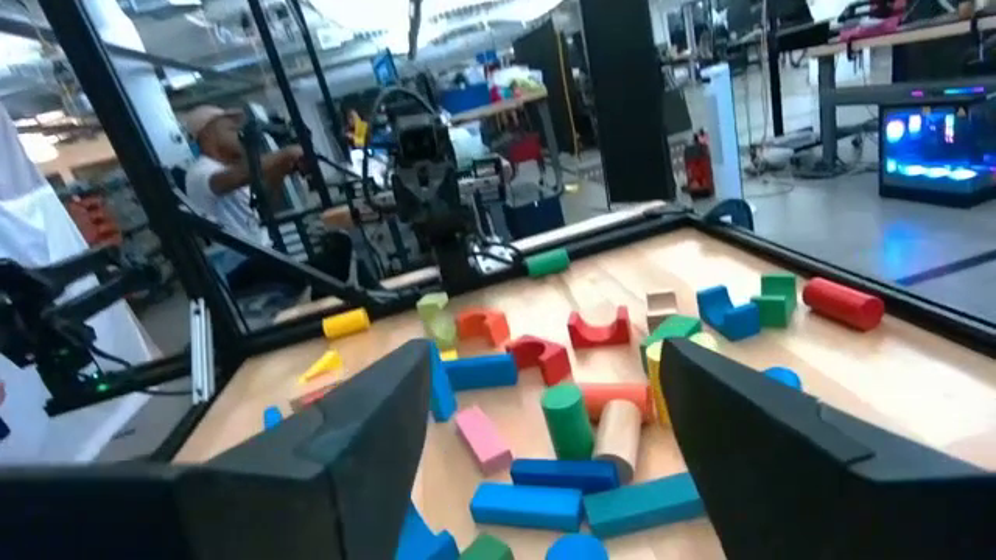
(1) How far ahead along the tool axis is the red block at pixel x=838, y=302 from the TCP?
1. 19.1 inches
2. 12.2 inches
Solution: 2.
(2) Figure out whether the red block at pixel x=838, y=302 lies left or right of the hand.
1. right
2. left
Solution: 1.
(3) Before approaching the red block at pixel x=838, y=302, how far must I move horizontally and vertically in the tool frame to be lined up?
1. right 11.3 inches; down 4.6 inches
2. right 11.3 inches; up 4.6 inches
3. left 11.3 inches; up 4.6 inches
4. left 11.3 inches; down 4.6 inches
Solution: 1.
